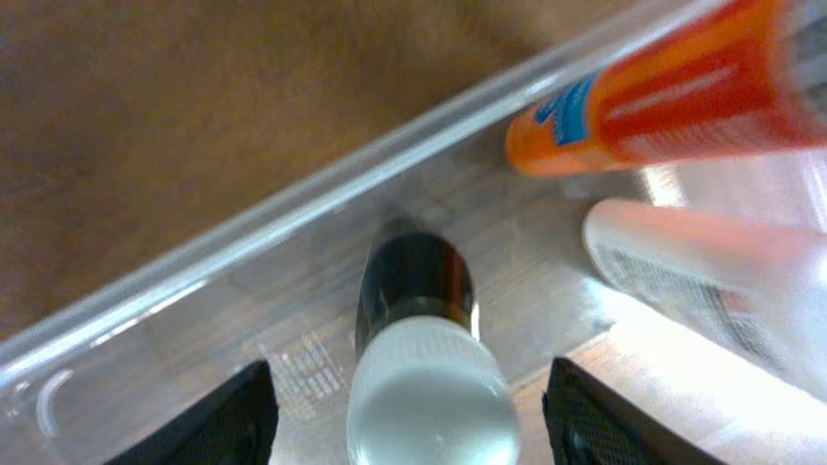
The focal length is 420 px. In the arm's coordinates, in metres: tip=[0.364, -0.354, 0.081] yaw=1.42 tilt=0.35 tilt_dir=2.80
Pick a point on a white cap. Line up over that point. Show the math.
White cap: at (432, 415)
Going straight down, the gripper lands at: (410, 381)
Offset right in the image ≈ 0.003 m
Offset up in the image ≈ 0.002 m
Image right, in the arm's axes = (cos(yaw), sin(yaw)) = (cos(1.42), sin(1.42)) = (0.150, 0.989)
Image up, in the arm's axes = (-sin(yaw), cos(yaw)) = (-0.989, 0.150)
Move = offset right × image right + offset up × image up = 0.003 × (0.150, 0.989) + 0.002 × (-0.989, 0.150) = (-0.002, 0.003) m
Target = tip + move = (0.364, -0.354) + (-0.002, 0.003) = (0.362, -0.351) m
Length of the move = √((-0.002)² + 0.003²) = 0.004 m
Lined up before the move (within 0.02 m)? 0.004 < 0.02, so yes
